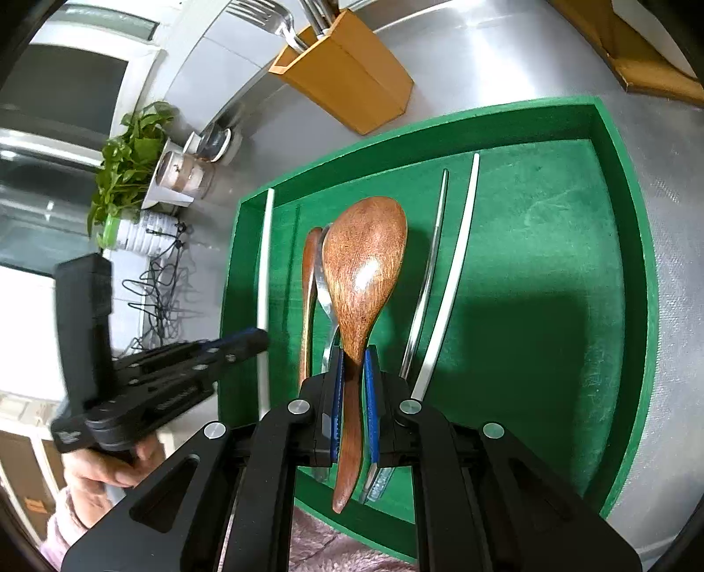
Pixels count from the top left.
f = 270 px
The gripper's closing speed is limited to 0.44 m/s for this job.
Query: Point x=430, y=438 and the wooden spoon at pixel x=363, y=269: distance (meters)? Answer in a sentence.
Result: It's about 0.069 m.
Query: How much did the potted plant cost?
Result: Can't tell from the photo.
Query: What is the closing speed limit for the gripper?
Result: 0.44 m/s
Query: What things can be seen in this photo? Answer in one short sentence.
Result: There is a green tray with wooden and metal utensils, a cutlery holder, a leafy plant, some dark cables, black grippers and a person's hand.
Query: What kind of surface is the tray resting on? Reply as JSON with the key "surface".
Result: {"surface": "shiny metal countertop"}
